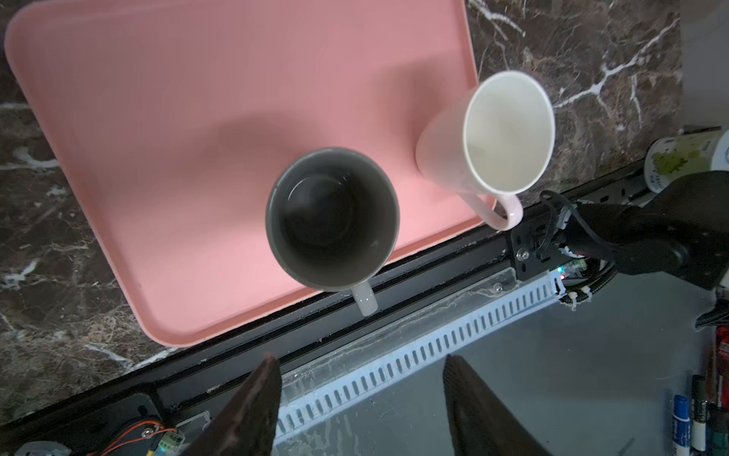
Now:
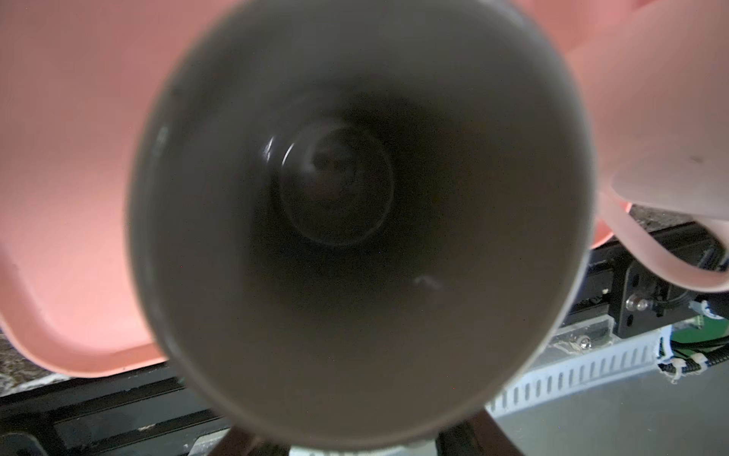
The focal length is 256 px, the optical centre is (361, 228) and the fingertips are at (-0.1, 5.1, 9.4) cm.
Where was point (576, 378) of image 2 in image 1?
[502, 315]
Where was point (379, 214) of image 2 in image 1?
[346, 222]
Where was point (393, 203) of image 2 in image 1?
[351, 216]
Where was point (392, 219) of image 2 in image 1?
[351, 225]
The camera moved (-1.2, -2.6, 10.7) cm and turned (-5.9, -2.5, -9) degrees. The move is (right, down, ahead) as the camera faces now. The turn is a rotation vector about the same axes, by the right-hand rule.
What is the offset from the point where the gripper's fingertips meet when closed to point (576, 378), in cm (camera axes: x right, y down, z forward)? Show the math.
Match in image 1: (502, 315)
Lens distortion: small
Without the rotation = (502, 315) rotated by (5.9, 2.5, 9) degrees = (498, 310)
Disparity in x = 498 - 576 = -78 px
Pixels from centre = 498 - 361 = 137 px
Depth = (focal length * move right - pixels from centre * move ahead) / disparity = (256 * (-1.2) - 137 * 10.7) / (-78) = (-307.2 - 1465.9) / (-78) = -1773.1 / (-78) = 22.7 cm
Right of the camera: about 19.2 cm
Down from the camera: about 12.4 cm
From the fingertips = (right, down, depth) - fingertips = (19.2, 12.4, 22.7) - (-0.1, 5.1, 9.4) = (19.3, 7.3, 13.3) cm
If I closed now, would that point be between the fingertips? no
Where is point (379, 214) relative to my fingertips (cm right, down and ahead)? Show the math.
Match in image 1: (346, 222)
Lens distortion: small
Without the rotation = (346, 222) rotated by (5.9, 2.5, 9) degrees = (360, 194)
Disparity in y = 194 - 214 = -20 px
Pixels from centre = 194 - 228 = -34 px
Depth = (focal length * move down - pixels from centre * move ahead) / disparity = (256 * (-2.6) - (-34) * 10.7) / (-20) = (-665.6 - (-363.8)) / (-20) = -301.8 / (-20) = 15.1 cm
Right of the camera = (x - centre x) * depth / focal length = (379 - 361) * 15.1 / 256 = 1.1 cm
Down from the camera = (y - centre y) * depth / focal length = (214 - 228) * 15.1 / 256 = -0.8 cm
From the fingertips = (right, down, depth) - fingertips = (1.1, -0.8, 15.1) - (-0.1, 5.1, 9.4) = (1.2, -5.9, 5.7) cm
If I closed now, would that point be between the fingertips? no
